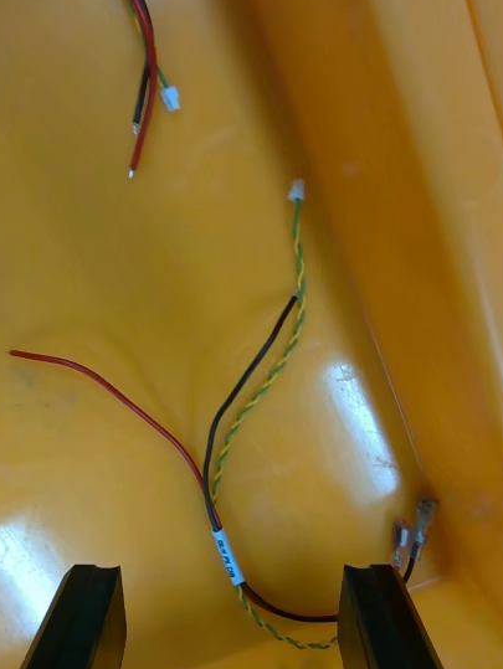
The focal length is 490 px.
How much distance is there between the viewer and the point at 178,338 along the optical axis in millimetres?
158

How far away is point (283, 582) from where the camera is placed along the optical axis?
7.32 inches

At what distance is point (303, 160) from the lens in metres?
0.146

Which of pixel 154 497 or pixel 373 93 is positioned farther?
pixel 154 497

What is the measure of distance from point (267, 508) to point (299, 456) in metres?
0.024

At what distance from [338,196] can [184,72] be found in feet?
0.183

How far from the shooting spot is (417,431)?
0.162 meters

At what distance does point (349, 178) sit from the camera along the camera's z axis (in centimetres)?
12.4

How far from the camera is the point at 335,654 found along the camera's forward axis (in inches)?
7.02

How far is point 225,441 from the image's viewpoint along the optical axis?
6.63 inches

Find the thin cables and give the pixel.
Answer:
(255,400)

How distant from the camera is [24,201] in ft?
0.469

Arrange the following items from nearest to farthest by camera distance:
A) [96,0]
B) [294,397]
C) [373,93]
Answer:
[373,93], [96,0], [294,397]

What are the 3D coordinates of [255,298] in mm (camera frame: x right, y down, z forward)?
(1, -11, 156)

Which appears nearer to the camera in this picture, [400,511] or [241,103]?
[241,103]

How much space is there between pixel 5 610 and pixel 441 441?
0.170m

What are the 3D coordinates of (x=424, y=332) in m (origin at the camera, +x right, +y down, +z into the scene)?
(0.042, -0.001, 0.121)

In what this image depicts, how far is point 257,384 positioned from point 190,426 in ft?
0.089
